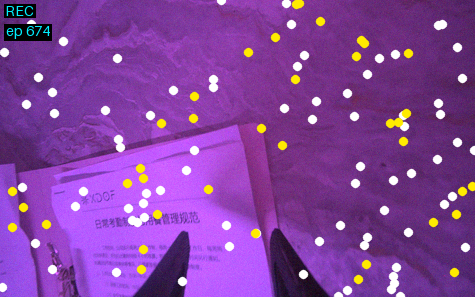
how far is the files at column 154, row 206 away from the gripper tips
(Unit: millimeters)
76 millimetres
